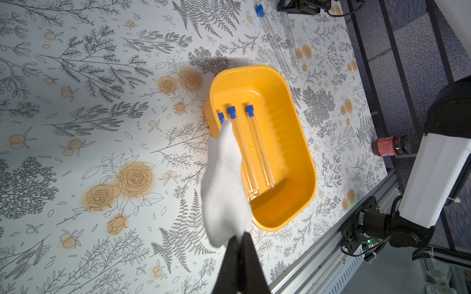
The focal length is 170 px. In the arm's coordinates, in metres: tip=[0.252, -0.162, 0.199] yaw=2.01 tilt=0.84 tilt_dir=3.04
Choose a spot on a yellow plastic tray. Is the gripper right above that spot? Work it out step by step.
Yellow plastic tray: pixel (287, 157)
Where the gripper would land: (178, 206)
Offset right in the picture ~ 0.211 m
Offset up in the picture ~ 0.082 m
Picture right, in the arm's axes = (cos(yaw), sin(yaw)) = (cos(2.01), sin(2.01)) = (-0.425, 0.905)
Picture up, in the arm's axes = (-sin(yaw), cos(yaw)) = (-0.905, -0.425)
Move = offset right * picture right + offset up * picture up = 0.211 * (-0.425, 0.905) + 0.082 * (-0.905, -0.425) = (-0.164, 0.156) m
New position = tip + move = (0.252, -0.162) + (-0.164, 0.156) = (0.088, -0.006) m
Distance to move = sqrt((-0.164)**2 + 0.156**2) = 0.226 m
Lined up (within 0.02 m)? 0.226 >= 0.02, so no
